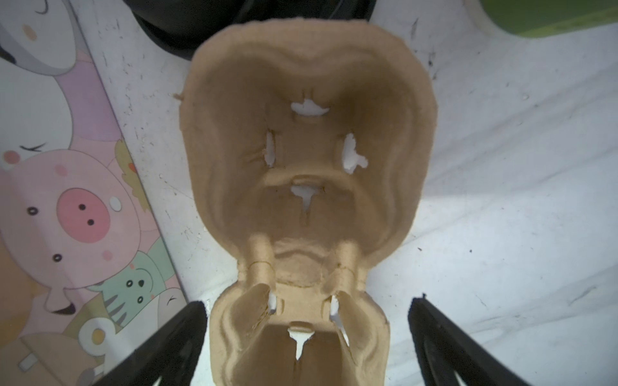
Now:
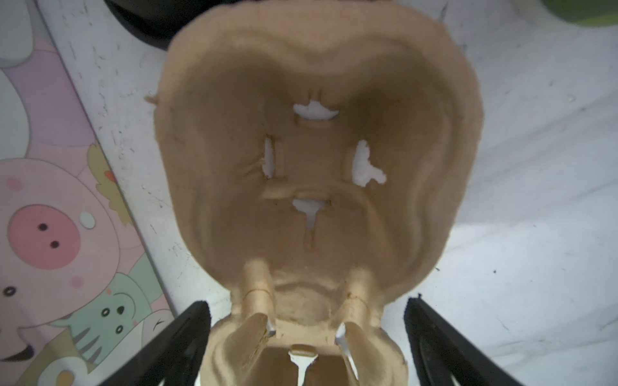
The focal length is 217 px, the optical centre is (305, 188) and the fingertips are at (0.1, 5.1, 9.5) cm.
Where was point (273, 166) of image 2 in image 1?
[274, 156]
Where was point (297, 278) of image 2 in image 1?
[294, 247]
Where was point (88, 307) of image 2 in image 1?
[116, 277]
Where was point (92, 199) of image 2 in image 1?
[119, 186]
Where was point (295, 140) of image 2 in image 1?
[292, 133]
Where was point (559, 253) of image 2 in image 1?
[526, 233]
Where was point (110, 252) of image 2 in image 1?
[132, 233]
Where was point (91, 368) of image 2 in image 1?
[118, 329]
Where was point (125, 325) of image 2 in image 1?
[144, 296]
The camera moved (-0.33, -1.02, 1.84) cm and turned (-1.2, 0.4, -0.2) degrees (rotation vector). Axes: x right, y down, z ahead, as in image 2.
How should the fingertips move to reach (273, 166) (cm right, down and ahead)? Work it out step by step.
Match in image 1: (274, 156)
Lens distortion: small, but non-square pixels can throw off triangulation
Estimated depth ≈ 11.4 cm
Right of the camera = (x - centre x) × depth / focal length = (273 - 305) × 11.4 / 217 = -1.7 cm
Down from the camera = (y - centre y) × depth / focal length = (166 - 188) × 11.4 / 217 = -1.2 cm
From the fingertips = (right, down, depth) - fingertips = (-1.7, -1.2, 11.4) - (0.1, 5.1, 9.5) = (-1.8, -6.3, 1.9) cm
Would the fingertips close on that exact spot? no
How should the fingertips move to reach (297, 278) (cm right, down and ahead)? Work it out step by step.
Match in image 1: (294, 247)
Lens distortion: small
Without the rotation = (294, 247) rotated by (1.2, -0.4, 0.2) degrees = (292, 242)
Shift in y = 242 - 278 = -36 px
Pixels from centre = 242 - 188 = 54 px
Depth = (focal length × move down - pixels from centre × move ahead) / shift = (217 × (-1.02) - 54 × 1.84) / (-36) = (-221.34 - 99.36) / (-36) = -320.7 / (-36) = 8.9 cm
Right of the camera ≈ -0.3 cm
Down from the camera ≈ 3.4 cm
From the fingertips = (right, down, depth) - fingertips = (-0.3, 3.4, 8.9) - (0.1, 5.1, 9.5) = (-0.4, -1.7, -0.6) cm
Would the fingertips close on that exact spot? maybe
